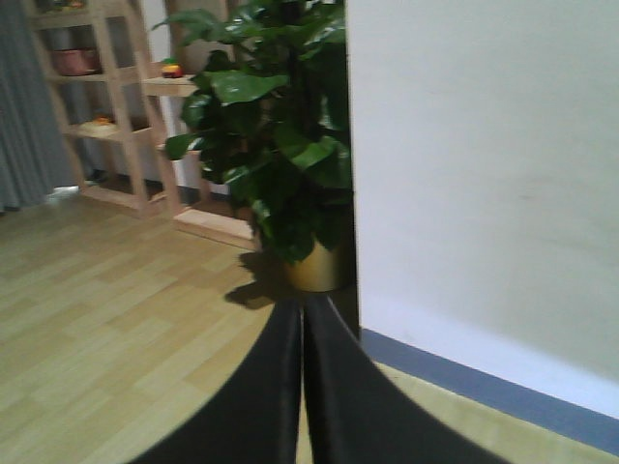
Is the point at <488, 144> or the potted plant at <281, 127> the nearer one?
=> point at <488, 144>
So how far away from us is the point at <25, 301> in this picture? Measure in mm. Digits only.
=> 2059
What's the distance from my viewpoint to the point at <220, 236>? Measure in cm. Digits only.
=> 245.3
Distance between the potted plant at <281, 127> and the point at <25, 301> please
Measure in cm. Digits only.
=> 142.0
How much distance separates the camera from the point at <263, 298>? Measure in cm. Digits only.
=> 193.2
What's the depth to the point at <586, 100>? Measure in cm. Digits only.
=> 93.4
